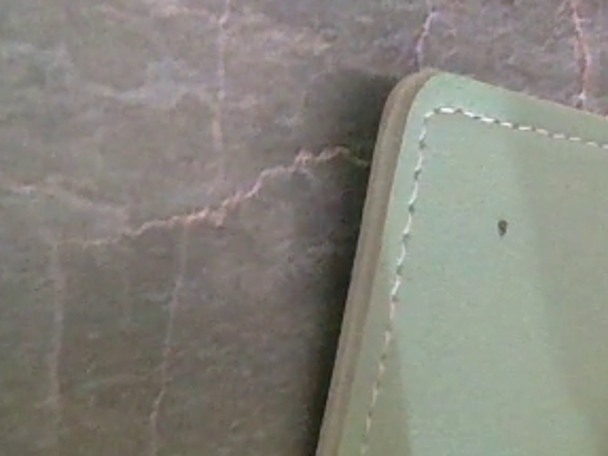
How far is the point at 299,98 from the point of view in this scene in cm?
7.9

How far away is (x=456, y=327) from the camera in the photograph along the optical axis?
0.290ft

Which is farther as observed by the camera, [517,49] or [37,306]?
[517,49]

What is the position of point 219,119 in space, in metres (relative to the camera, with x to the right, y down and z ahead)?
(-0.007, -0.009, 0.074)

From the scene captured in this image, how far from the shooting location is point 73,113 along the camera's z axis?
68mm

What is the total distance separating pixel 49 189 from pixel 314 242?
0.03m

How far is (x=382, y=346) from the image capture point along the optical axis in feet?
0.27

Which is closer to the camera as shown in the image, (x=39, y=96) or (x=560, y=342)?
(x=39, y=96)

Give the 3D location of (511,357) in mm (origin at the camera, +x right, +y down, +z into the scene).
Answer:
(24, 15, 93)

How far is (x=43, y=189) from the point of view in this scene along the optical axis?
6.7 centimetres

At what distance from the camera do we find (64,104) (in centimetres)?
6.7

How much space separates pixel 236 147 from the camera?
7.6 cm

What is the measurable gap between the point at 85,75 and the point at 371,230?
0.098ft

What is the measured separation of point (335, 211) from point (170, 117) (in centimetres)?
1.9

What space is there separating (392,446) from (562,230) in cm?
3.2

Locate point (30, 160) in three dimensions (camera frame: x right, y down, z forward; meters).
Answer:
(-0.021, -0.005, 0.066)

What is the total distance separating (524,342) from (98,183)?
51 mm

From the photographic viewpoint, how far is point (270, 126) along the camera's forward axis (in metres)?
0.08

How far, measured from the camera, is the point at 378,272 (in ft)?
0.27

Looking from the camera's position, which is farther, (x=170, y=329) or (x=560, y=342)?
(x=560, y=342)
